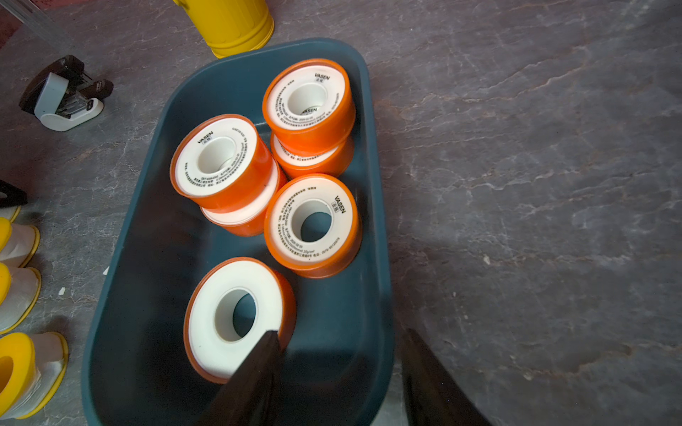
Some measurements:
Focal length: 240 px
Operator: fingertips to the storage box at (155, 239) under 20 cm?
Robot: yep
